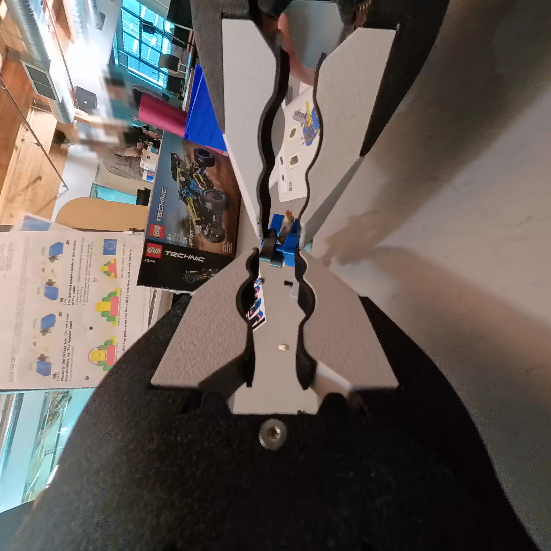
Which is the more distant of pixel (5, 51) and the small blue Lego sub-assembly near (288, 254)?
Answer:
pixel (5, 51)
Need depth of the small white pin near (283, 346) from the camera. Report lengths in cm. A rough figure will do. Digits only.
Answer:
23
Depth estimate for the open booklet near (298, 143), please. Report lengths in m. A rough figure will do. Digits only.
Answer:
0.25
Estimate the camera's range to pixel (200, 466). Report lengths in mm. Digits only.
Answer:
45
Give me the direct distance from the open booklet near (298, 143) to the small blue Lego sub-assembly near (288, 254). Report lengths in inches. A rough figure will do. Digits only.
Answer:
6
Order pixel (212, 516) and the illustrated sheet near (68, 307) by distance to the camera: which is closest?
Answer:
pixel (212, 516)
